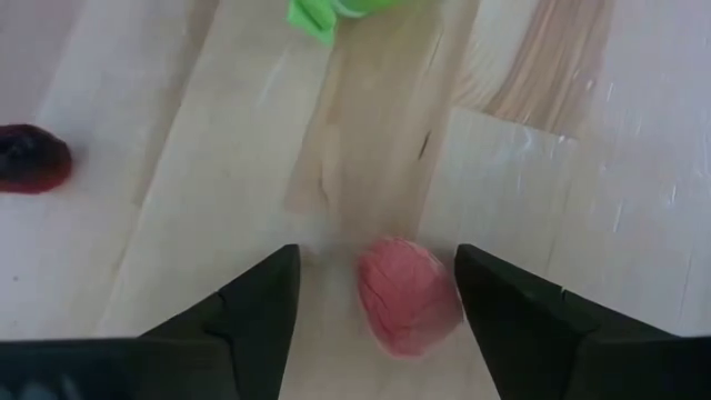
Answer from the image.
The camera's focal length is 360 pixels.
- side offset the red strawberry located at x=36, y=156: left by 4in
